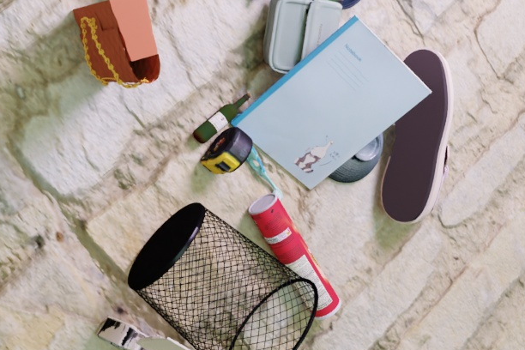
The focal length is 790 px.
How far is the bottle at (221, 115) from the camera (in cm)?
116.8
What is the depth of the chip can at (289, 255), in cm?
122.7
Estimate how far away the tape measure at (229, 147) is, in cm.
115.1
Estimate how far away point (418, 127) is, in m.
1.276
